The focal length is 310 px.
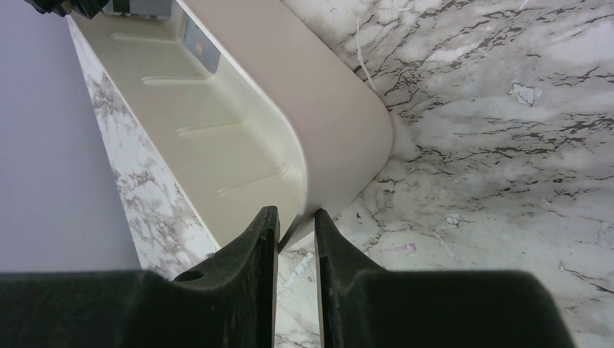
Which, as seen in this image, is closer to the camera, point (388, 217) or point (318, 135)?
point (318, 135)

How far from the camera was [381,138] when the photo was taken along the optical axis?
0.543ft

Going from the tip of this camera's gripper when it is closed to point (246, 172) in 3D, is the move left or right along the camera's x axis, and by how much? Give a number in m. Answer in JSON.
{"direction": "left", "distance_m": 0.038}

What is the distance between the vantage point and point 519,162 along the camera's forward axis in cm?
13.9

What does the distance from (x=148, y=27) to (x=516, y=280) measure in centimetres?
31.3

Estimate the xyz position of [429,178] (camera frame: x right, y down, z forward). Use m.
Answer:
(0.065, 0.001, 0.170)

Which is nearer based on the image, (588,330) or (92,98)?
(588,330)

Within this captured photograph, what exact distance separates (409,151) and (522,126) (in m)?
0.054

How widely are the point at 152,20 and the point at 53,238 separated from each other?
47.5 centimetres

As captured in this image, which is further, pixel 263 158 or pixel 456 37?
pixel 263 158

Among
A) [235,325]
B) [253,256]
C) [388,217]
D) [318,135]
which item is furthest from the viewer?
[388,217]

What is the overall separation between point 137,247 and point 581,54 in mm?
649

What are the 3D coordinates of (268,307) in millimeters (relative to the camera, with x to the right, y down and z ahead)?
(-12, 41, 97)

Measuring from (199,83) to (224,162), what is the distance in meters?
0.082

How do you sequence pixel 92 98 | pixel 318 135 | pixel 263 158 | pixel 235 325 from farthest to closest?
pixel 92 98 > pixel 263 158 > pixel 318 135 > pixel 235 325

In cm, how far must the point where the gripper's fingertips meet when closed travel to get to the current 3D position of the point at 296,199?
7.3

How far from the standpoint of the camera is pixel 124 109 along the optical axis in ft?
1.432

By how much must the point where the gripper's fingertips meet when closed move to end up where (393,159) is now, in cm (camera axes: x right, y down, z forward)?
(5.4, -2.8, 3.2)

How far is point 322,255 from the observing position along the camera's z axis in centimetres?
9.0

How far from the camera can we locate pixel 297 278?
0.894 feet

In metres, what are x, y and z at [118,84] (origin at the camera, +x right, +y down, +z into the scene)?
(-0.134, -0.064, 0.219)

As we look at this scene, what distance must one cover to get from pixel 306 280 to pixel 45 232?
20.53 inches

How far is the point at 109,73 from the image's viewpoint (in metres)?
0.222

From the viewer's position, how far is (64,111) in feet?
1.774

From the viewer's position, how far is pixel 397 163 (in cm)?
17.9

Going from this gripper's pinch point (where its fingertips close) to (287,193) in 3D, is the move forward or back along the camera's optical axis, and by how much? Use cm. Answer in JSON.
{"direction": "forward", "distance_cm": 7.4}

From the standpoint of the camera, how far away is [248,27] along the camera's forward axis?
146 mm
